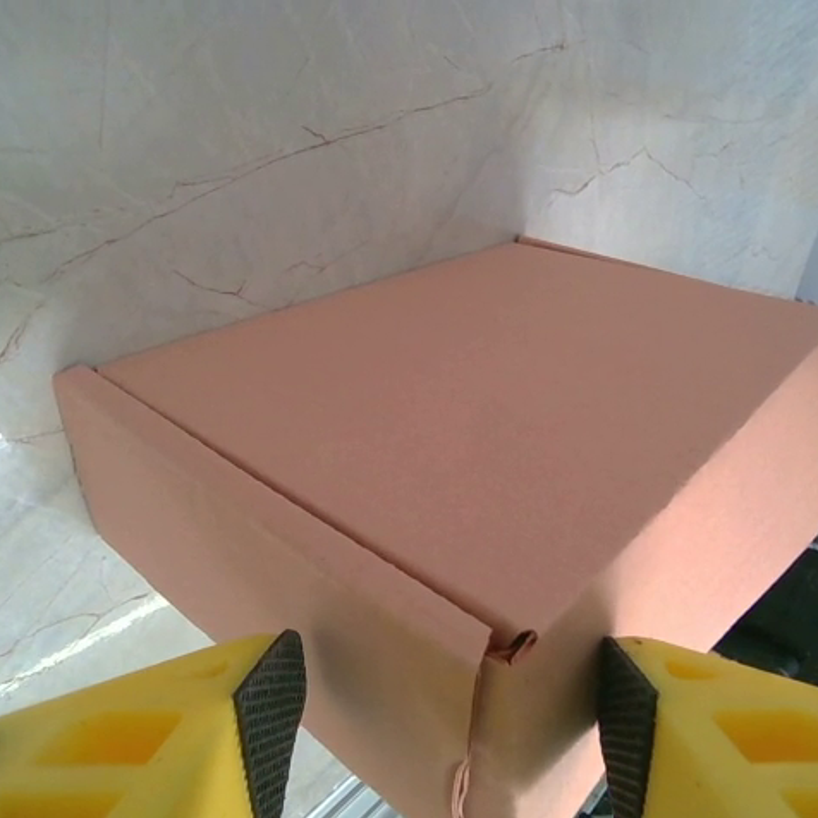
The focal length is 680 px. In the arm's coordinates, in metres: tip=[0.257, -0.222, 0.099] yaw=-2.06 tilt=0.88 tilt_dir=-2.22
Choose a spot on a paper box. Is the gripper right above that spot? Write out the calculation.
Paper box: at (466, 468)
Going straight down, the gripper lands at: (444, 670)
Gap right in the picture ≈ 0.019 m
Gap up in the picture ≈ 0.018 m
Picture right, in the arm's axes = (cos(yaw), sin(yaw)) = (cos(-2.06), sin(-2.06)) = (-0.470, -0.883)
Picture up, in the arm's axes = (-sin(yaw), cos(yaw)) = (0.883, -0.470)
Move = gap right × picture right + gap up × picture up = 0.019 × (-0.470, -0.883) + 0.018 × (0.883, -0.470) = (0.007, -0.025) m
Goal = tip + move = (0.257, -0.222) + (0.007, -0.025) = (0.264, -0.247) m
Length of the move = √(0.007² + (-0.025)²) = 0.026 m
Lined up (within 0.02 m)? 0.026 ≥ 0.02, so no
